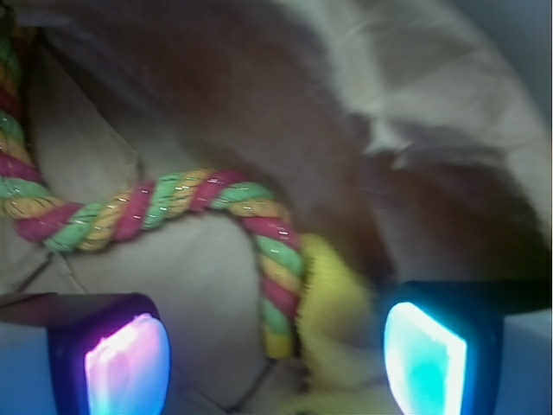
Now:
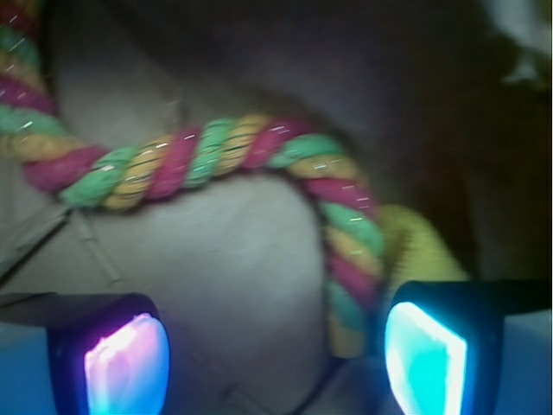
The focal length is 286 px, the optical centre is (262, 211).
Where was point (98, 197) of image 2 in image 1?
[74, 242]
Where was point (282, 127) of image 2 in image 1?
[218, 180]
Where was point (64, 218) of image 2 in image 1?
[47, 259]
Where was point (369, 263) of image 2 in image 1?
[290, 282]
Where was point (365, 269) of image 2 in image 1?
[286, 287]
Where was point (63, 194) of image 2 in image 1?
[46, 242]
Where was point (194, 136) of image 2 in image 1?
[148, 191]
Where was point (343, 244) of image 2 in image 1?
[269, 267]
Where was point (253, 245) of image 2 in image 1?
[201, 271]
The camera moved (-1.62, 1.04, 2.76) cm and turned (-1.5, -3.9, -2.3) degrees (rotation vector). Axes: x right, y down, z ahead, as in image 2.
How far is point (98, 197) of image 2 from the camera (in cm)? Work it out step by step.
Same point in image 1: (74, 242)
Lens distortion: too large to triangulate
Depth by eye ≈ 7.7 cm
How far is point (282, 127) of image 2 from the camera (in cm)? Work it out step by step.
Same point in image 1: (218, 180)
Lens distortion: small
Corrected for the turn = (218, 180) rotated by (1.5, 3.9, 2.3) degrees = (239, 171)
Disparity in y = 171 - 127 = 44 px
Pixels from centre = 171 - 211 = -40 px
Depth = (focal length · move down - pixels from centre · move ahead) / disparity = (286 · 1.04 - (-40) · 2.76) / 44 = (297.44 - (-110.4)) / 44 = 407.84 / 44 = 9.3 cm
